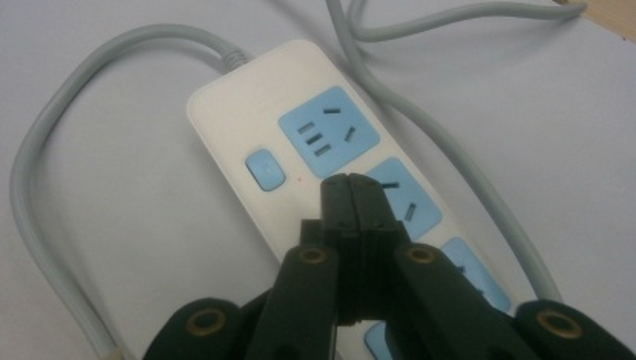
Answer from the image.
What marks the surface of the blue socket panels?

They have narrow dark slots cut into them.

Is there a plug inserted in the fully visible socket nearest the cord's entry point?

No, it's empty.

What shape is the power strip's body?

A long rectangle with rounded corners

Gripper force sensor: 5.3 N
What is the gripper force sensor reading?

The gripper force sensor reads 5.3 N.

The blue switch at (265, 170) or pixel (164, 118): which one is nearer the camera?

the blue switch at (265, 170)

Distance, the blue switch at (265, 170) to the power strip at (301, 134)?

2.2cm

